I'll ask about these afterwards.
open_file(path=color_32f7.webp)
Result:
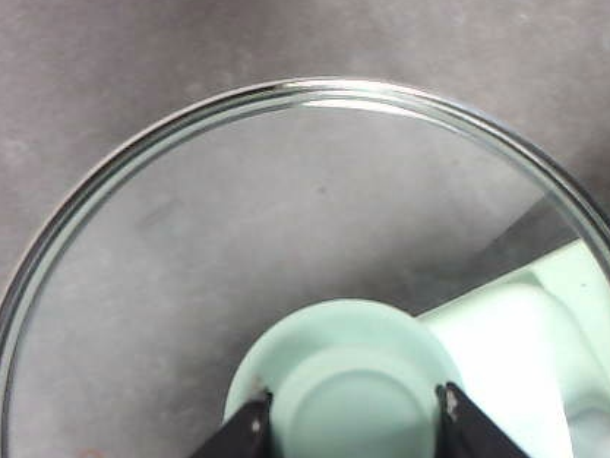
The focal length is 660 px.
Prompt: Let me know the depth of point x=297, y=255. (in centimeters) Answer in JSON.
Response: {"estimate_cm": 36.4}

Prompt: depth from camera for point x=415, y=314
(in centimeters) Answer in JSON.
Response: {"estimate_cm": 35.9}

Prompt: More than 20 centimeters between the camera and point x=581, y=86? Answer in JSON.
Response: {"estimate": true}

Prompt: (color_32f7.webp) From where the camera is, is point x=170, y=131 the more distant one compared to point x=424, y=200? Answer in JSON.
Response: {"estimate": false}

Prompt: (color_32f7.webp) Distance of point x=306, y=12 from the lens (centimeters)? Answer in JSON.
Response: {"estimate_cm": 38.8}

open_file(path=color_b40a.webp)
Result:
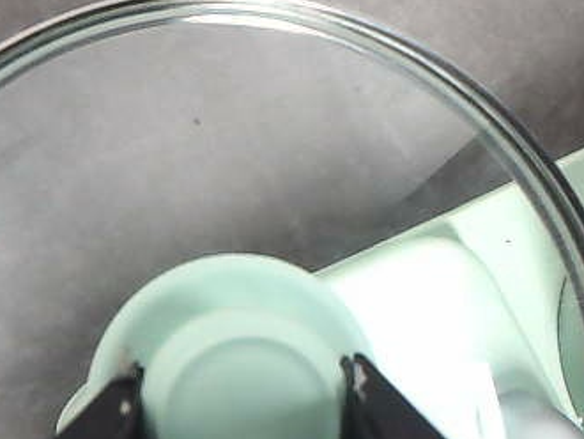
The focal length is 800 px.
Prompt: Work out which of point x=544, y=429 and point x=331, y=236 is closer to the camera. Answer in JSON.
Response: {"estimate": "point x=544, y=429"}

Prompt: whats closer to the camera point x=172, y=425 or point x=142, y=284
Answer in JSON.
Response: {"estimate": "point x=172, y=425"}

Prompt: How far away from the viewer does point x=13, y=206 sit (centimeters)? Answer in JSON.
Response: {"estimate_cm": 34.9}

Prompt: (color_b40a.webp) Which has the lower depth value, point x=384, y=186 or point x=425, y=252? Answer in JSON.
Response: {"estimate": "point x=425, y=252"}

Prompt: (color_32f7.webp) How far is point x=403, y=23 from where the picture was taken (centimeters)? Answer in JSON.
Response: {"estimate_cm": 38.7}

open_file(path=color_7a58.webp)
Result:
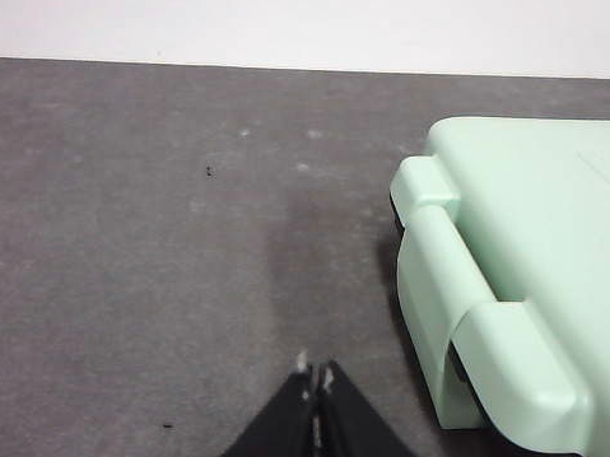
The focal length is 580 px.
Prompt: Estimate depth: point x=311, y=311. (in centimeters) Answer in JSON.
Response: {"estimate_cm": 31.8}

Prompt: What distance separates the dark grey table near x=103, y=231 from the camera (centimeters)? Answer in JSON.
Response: {"estimate_cm": 37.2}

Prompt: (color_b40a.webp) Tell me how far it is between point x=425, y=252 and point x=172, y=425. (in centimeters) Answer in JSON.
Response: {"estimate_cm": 18.8}

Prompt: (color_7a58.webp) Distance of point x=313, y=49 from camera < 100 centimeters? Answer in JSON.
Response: {"estimate": true}

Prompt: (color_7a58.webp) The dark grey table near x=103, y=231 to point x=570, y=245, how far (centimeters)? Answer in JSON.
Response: {"estimate_cm": 27.4}

